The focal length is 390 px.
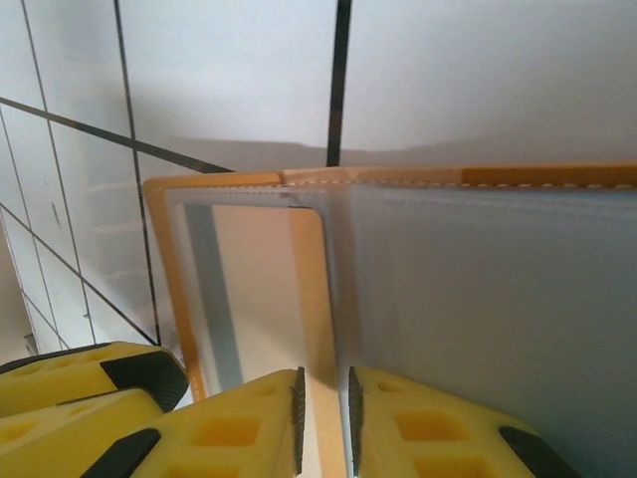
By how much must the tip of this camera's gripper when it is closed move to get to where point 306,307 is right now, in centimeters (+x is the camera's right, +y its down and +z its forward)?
(-0.5, -1.9, 0.4)

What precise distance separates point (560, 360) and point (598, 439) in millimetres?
13

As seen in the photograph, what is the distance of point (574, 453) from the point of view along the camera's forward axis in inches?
2.50

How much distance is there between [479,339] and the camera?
0.069 metres

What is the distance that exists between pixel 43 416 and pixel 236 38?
0.102 meters

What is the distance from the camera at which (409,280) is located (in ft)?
0.250

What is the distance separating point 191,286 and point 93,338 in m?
0.185

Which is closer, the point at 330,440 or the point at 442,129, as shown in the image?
the point at 442,129

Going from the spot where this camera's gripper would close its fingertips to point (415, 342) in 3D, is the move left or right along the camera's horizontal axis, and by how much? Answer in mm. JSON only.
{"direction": "right", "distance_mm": 17}

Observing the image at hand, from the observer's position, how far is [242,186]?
0.341 feet

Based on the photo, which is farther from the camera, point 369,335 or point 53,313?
point 53,313

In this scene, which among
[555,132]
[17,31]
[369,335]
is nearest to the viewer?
[555,132]

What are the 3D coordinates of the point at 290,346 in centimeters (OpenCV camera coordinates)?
(-0.8, 2.8, 10.6)

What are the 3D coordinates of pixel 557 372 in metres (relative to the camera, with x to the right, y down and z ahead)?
(0.038, 0.021, 0.062)

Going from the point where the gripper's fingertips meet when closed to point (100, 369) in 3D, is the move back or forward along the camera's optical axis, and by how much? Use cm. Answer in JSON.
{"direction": "forward", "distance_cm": 3.1}

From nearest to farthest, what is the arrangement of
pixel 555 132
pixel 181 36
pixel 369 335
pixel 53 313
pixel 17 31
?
1. pixel 555 132
2. pixel 369 335
3. pixel 181 36
4. pixel 17 31
5. pixel 53 313

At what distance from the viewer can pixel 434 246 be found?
2.79 inches

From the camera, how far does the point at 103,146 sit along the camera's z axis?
0.173 meters

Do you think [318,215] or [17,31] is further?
[17,31]

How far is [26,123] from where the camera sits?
240 mm

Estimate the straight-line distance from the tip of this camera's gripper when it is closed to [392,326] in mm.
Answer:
25

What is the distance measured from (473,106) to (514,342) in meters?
0.040

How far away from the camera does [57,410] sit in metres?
0.092

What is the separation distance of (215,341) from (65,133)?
0.481 ft

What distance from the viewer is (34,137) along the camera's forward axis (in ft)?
0.778

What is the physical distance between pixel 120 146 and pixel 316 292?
0.382 ft

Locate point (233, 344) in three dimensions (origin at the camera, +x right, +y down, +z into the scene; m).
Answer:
(-0.027, 0.032, 0.126)
